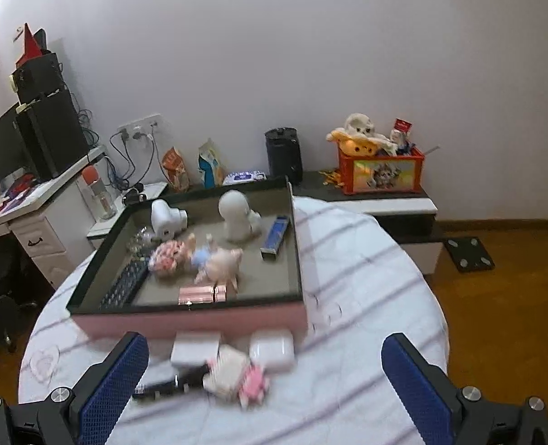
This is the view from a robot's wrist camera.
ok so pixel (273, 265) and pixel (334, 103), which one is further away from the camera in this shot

pixel (334, 103)

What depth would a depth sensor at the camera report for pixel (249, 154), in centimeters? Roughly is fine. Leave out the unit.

125

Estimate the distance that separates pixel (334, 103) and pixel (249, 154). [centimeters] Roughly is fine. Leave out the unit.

44

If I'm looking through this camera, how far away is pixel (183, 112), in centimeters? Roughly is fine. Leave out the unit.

114

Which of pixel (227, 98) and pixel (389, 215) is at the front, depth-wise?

pixel (389, 215)

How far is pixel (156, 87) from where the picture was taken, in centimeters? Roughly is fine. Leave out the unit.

107

